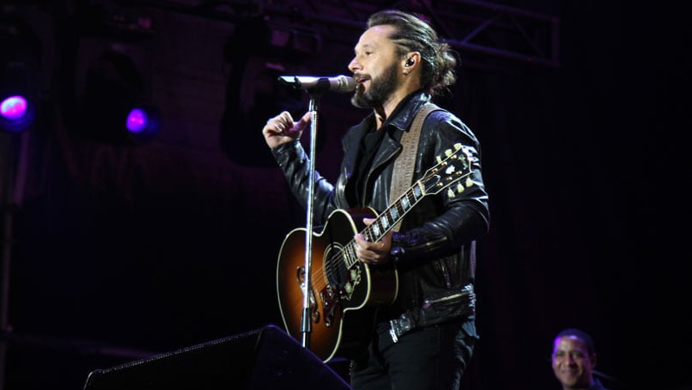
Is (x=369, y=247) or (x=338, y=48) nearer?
(x=369, y=247)

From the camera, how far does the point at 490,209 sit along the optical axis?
15899 mm

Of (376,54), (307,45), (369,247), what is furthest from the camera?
(307,45)

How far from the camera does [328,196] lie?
7828mm

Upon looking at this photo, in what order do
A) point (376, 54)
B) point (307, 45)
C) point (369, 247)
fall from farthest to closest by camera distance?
point (307, 45), point (376, 54), point (369, 247)

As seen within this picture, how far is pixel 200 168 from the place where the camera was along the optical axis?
1487 centimetres

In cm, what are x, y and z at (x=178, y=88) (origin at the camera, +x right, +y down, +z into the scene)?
(-132, -83, 1491)

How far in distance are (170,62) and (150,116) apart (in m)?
1.09

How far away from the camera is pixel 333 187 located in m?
7.93

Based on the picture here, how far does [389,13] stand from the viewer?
25.2 feet

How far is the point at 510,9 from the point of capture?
15.8 meters

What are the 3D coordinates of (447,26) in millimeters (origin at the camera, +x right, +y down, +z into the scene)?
(857, -1425, 16032)

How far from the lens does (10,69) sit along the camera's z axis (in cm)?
1279

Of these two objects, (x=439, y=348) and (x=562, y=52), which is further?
(x=562, y=52)

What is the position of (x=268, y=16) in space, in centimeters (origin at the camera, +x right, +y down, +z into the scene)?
(-58, -134, 1420)

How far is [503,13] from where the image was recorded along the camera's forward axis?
1587 cm

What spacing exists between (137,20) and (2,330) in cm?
246

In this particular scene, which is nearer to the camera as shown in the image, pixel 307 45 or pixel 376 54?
pixel 376 54

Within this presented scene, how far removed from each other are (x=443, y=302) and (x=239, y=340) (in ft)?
6.24

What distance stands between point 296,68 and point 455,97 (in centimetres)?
146

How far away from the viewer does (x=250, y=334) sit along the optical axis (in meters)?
4.56

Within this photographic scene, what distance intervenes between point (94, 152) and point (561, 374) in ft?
12.5

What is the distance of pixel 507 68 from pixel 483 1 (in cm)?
92
